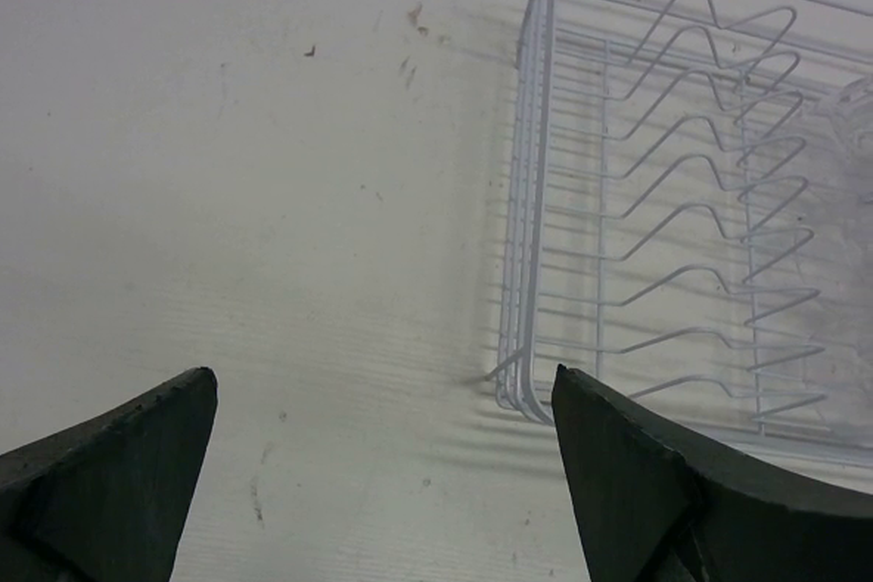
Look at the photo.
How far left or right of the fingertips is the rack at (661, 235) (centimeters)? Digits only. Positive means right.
18.7
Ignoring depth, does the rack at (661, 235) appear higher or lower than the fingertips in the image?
higher
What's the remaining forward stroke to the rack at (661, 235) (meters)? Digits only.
0.229
